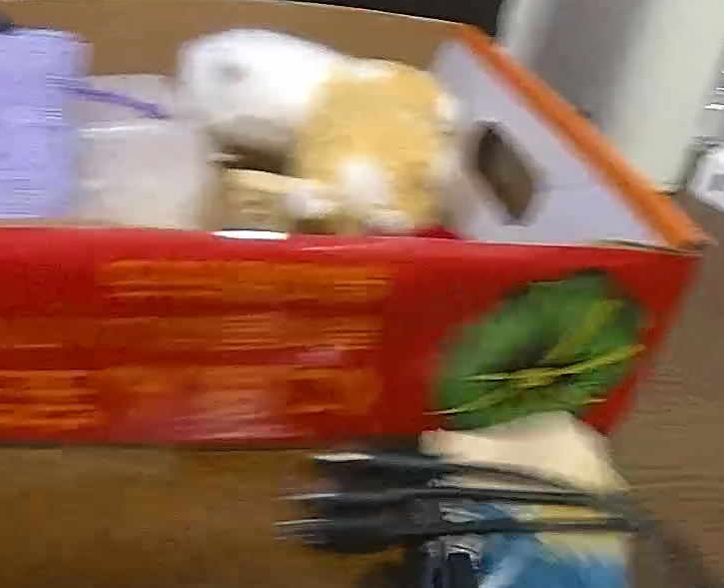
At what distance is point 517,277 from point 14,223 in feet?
0.365

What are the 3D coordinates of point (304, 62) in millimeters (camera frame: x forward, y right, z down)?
(297, -24, -95)

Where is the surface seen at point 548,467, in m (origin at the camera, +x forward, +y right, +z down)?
(0.176, 0.045, 0.042)

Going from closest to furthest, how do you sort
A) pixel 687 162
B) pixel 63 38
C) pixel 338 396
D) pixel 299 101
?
1. pixel 338 396
2. pixel 63 38
3. pixel 299 101
4. pixel 687 162

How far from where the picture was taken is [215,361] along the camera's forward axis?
168 mm

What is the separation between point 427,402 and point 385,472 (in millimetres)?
24

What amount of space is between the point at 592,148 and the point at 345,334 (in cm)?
11.5

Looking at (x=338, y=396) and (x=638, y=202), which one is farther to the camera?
(x=638, y=202)

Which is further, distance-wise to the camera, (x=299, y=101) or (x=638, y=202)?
(x=299, y=101)

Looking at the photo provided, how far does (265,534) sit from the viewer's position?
172mm

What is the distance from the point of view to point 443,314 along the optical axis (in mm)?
171

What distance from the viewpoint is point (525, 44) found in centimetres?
50.3

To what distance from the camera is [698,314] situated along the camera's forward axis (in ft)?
0.982

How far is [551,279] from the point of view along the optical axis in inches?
6.74

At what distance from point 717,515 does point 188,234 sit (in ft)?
0.554

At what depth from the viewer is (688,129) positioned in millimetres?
389

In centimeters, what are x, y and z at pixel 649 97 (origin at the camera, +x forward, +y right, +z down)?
(37.9, 15.3, -11.1)

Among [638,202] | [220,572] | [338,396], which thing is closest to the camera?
[220,572]

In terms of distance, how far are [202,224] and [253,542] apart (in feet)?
0.409

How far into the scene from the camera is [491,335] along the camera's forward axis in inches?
6.98

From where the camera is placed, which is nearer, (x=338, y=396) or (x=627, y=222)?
(x=338, y=396)

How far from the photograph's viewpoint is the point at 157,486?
0.178m

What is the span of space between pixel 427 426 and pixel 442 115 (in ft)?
0.461
